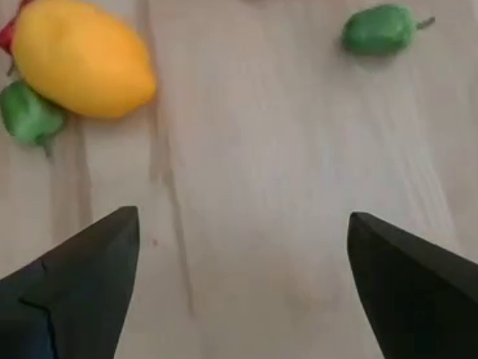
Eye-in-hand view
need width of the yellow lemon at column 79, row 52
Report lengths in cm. Just about 5.1 cm.
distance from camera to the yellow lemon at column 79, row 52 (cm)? 19.6 cm from the camera.
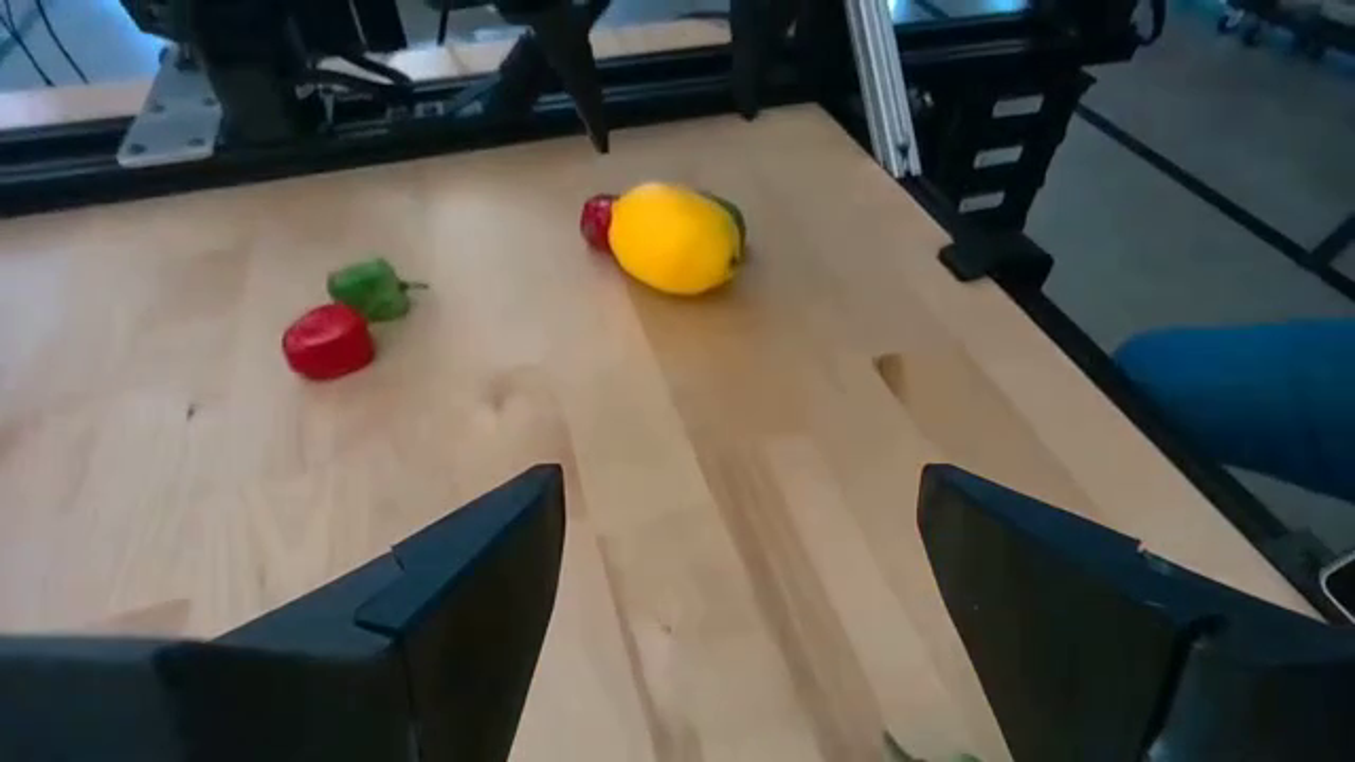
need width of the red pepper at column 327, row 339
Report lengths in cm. Just about 3.5 cm.
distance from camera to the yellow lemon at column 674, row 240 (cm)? 31.9 cm from the camera.
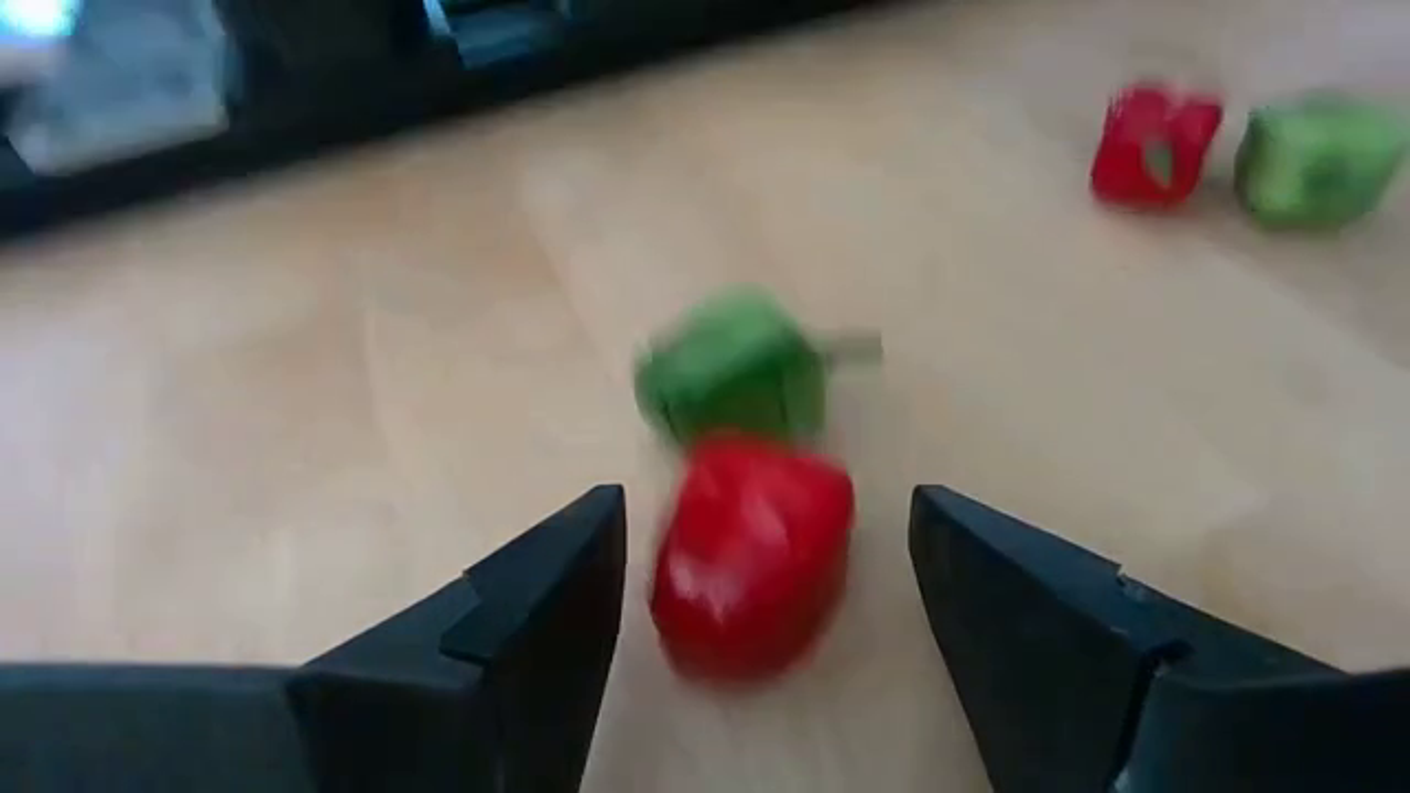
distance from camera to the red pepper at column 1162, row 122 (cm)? 16.4 cm from the camera.
